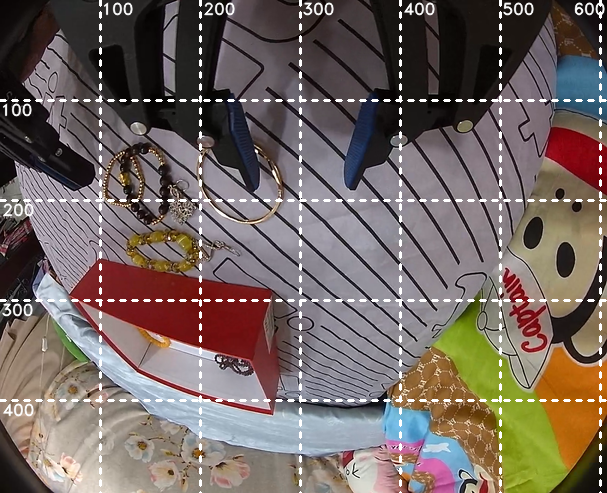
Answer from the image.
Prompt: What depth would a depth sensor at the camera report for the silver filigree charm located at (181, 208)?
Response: Approx. 15.1 centimetres

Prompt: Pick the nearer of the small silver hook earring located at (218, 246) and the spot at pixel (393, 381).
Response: The small silver hook earring located at (218, 246)

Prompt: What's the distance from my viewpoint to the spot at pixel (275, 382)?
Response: Approx. 25.2 centimetres

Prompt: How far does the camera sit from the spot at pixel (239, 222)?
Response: Approx. 15.5 centimetres

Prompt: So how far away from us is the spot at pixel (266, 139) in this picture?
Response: Approx. 12.1 centimetres

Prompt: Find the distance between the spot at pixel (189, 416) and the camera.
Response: Approx. 65.3 centimetres

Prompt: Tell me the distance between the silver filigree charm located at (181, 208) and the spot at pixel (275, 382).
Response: Approx. 22.6 centimetres

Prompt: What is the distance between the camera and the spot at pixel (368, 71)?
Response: Approx. 9.1 centimetres

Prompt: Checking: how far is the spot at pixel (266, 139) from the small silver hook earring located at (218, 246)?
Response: Approx. 9.0 centimetres

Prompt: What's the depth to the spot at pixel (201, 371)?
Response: Approx. 28.2 centimetres

